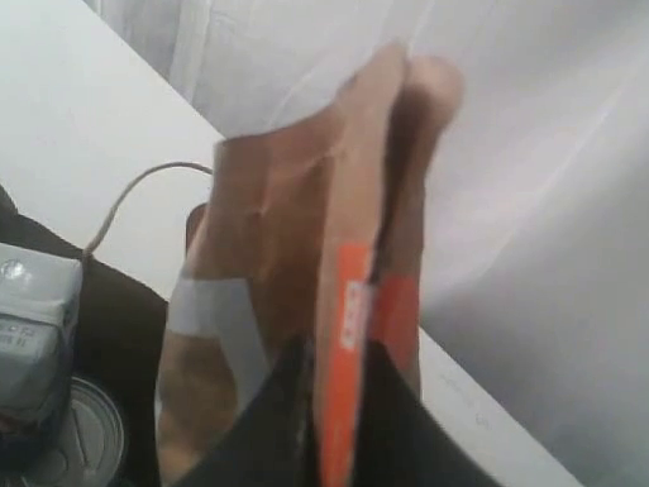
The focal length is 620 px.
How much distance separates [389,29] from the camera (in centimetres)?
68.0

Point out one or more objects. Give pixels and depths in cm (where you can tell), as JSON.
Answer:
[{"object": "brown pouch", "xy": [310, 273]}, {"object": "pull-tab can", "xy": [57, 457], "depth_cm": 29.6}]

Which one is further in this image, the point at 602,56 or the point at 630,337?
the point at 630,337

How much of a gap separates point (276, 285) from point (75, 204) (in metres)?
0.578

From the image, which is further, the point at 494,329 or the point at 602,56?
the point at 494,329

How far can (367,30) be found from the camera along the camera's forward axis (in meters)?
0.700

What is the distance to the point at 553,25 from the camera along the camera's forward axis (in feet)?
1.834

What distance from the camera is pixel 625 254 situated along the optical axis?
1.943 ft

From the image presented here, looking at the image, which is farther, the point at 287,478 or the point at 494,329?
the point at 494,329

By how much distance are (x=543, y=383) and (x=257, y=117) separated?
1.668 feet

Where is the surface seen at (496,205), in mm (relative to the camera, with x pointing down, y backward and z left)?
(-41, -668, -185)

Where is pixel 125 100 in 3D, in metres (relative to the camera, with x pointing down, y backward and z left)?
(-0.183, -0.796, 0.253)

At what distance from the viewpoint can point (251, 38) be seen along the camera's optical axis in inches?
32.62

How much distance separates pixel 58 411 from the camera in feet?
0.917

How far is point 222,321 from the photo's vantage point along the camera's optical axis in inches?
5.92

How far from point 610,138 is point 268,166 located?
0.510 m

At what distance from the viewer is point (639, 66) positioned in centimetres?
52.3

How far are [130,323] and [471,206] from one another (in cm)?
45.9
